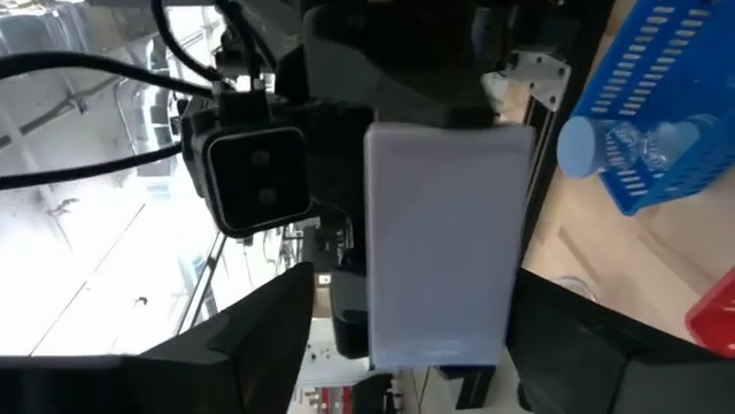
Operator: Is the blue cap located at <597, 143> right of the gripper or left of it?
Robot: right
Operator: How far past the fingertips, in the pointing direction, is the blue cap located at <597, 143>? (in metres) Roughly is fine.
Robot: 0.15
